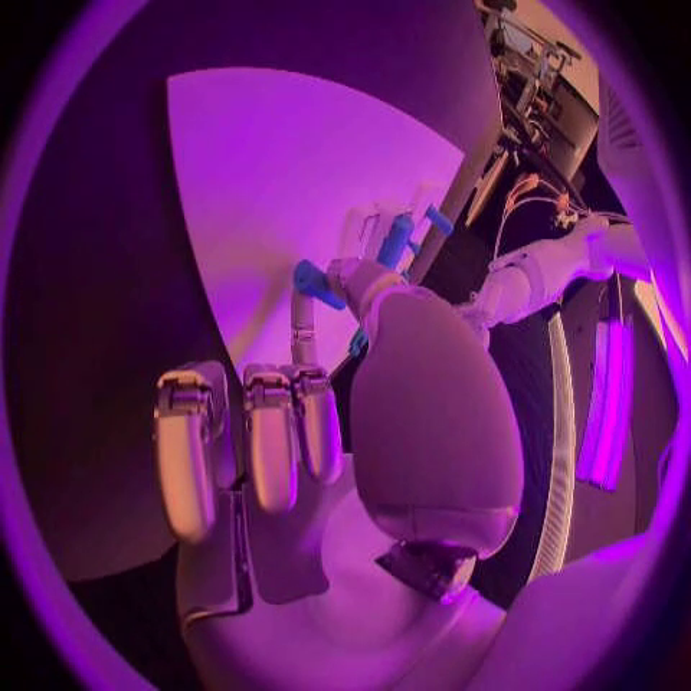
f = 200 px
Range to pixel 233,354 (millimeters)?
Approx. 133 mm

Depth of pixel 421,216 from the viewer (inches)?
Approx. 9.6 in

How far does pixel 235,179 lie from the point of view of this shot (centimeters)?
Approx. 6.3 cm

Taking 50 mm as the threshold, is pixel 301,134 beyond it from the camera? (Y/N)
Y

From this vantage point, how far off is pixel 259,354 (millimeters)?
Approx. 159 mm

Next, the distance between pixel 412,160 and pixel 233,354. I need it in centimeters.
Approx. 20.5 cm

